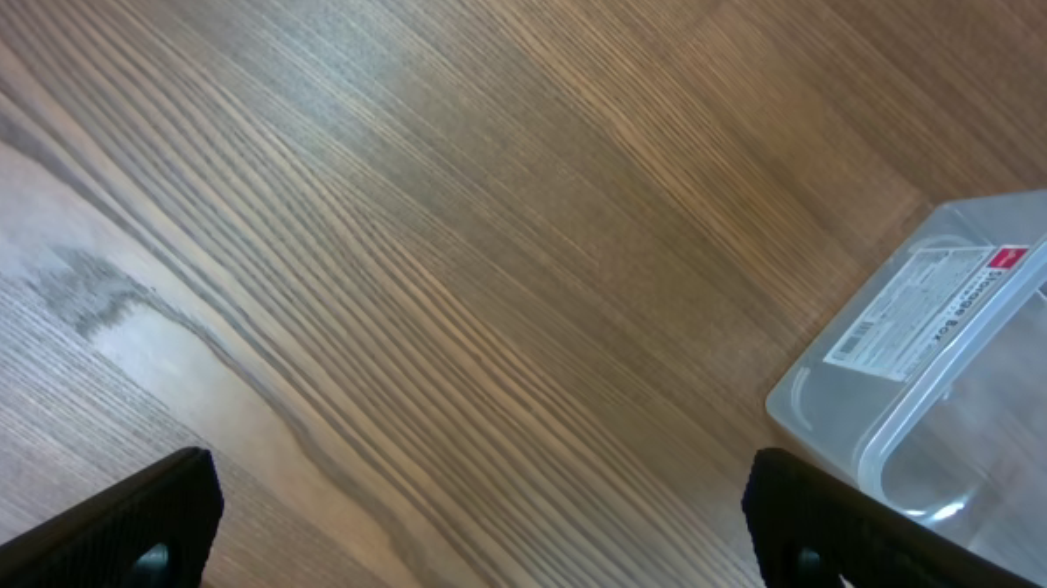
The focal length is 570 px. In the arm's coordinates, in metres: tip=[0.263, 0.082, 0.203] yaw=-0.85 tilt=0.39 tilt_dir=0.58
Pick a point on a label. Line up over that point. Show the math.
Label: at (944, 282)
Spot straight below the gripper: (459, 310)
Offset right in the picture ≈ 0.224 m
Offset up in the picture ≈ 0.022 m
Picture right, in the arm's axes = (cos(yaw), sin(yaw)) = (cos(-0.85), sin(-0.85)) = (0.660, -0.751)
Picture up, in the arm's axes = (-sin(yaw), cos(yaw)) = (0.751, 0.660)
Move = offset right · picture right + offset up · picture up = 0.224 · (0.660, -0.751) + 0.022 · (0.751, 0.660) = (0.164, -0.154) m
Goal = tip + move = (0.263, 0.082) + (0.164, -0.154) = (0.427, -0.072) m
Length of the move = √(0.164² + (-0.154)²) = 0.225 m
Already lined up (within 0.02 m)? 0.225 ≥ 0.02, so no
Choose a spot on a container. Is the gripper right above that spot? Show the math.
Container: at (909, 398)
Spot straight below the gripper: (459, 310)
Offset right in the picture ≈ 0.180 m
Offset up in the picture ≈ -0.022 m
Picture right, in the arm's axes = (cos(yaw), sin(yaw)) = (cos(-0.85), sin(-0.85)) = (0.660, -0.751)
Picture up, in the arm's axes = (-sin(yaw), cos(yaw)) = (0.751, 0.660)
Move = offset right · picture right + offset up · picture up = 0.180 · (0.660, -0.751) + (-0.022) · (0.751, 0.660) = (0.102, -0.150) m
Goal = tip + move = (0.263, 0.082) + (0.102, -0.150) = (0.365, -0.068) m
Length of the move = √(0.102² + (-0.150)²) = 0.181 m
Lined up (within 0.02 m)? 0.181 ≥ 0.02, so no
